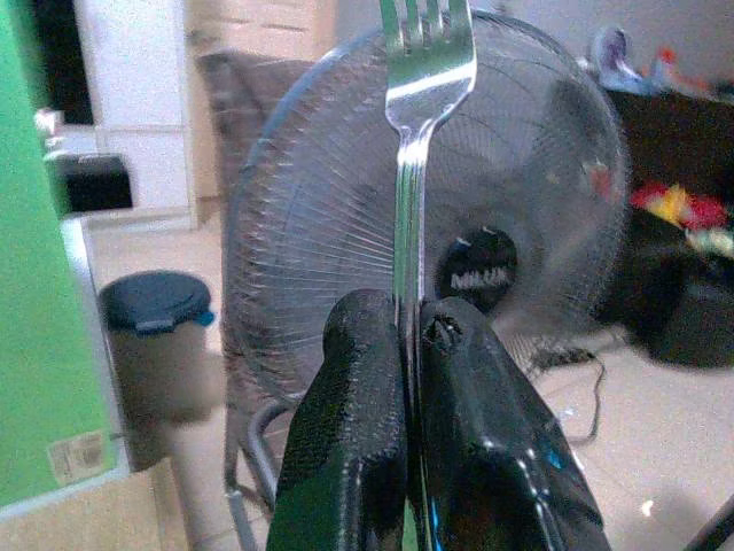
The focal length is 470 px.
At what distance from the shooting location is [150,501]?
0.244 m

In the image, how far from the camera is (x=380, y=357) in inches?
2.81

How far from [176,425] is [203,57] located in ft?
2.173

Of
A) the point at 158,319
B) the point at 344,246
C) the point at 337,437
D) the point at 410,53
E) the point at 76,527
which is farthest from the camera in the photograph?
the point at 158,319

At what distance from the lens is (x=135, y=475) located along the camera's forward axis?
25.2 centimetres

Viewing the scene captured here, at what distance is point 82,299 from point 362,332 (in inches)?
7.16

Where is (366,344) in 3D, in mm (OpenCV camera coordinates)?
(-1, 11, 74)

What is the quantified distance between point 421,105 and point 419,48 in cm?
1.7

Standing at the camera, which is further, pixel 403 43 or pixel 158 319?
pixel 158 319

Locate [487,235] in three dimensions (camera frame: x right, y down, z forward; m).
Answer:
(0.092, -0.030, 0.367)

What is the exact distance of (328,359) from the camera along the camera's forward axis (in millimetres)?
74

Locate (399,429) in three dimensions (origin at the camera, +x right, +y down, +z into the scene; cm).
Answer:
(0.4, 2.0, 6.1)

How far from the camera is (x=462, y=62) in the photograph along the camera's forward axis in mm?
116

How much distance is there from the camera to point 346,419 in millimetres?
60

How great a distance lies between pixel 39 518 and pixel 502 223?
13.49 inches

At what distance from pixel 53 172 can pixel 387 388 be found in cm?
18.0

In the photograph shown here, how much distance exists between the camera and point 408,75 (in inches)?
4.71

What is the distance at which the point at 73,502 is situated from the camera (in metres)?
0.239

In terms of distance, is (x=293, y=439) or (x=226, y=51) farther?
(x=226, y=51)

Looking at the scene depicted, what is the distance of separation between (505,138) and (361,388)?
327mm

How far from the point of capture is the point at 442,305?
0.087 metres

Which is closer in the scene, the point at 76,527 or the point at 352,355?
the point at 352,355

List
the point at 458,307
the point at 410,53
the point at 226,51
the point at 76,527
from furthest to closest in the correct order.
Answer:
the point at 226,51, the point at 76,527, the point at 410,53, the point at 458,307
